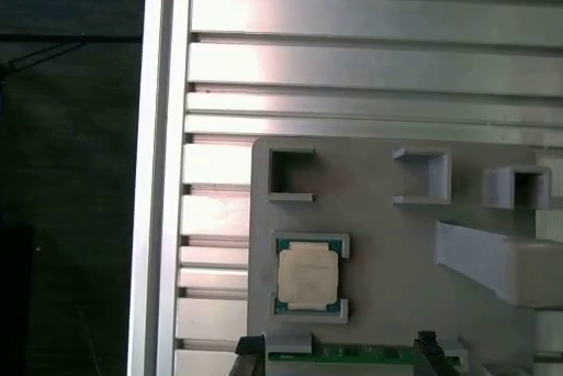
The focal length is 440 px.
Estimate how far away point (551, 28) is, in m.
0.34
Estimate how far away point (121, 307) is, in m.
1.19
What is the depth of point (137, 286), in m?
0.34
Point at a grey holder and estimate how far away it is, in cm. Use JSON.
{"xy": [516, 186], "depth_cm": 32.5}
